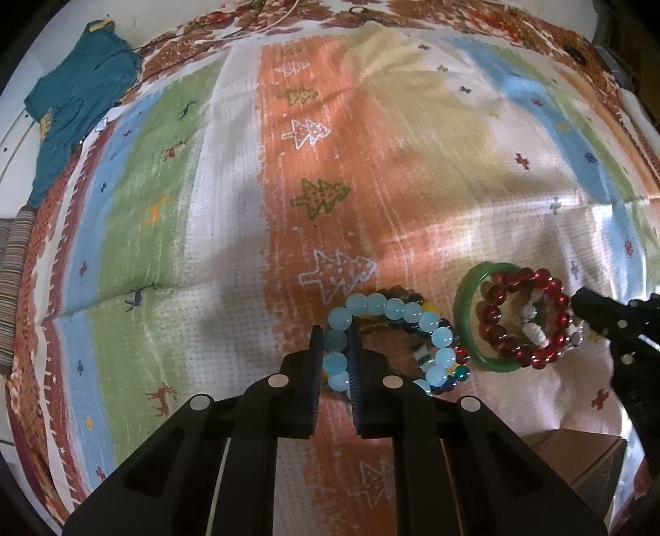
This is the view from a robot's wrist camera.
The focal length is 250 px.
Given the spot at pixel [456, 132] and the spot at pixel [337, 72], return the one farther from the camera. The spot at pixel [337, 72]
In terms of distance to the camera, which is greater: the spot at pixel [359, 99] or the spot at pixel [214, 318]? The spot at pixel [359, 99]
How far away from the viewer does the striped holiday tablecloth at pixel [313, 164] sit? 18.3 cm
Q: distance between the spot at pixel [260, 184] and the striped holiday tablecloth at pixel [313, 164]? 4.4 cm
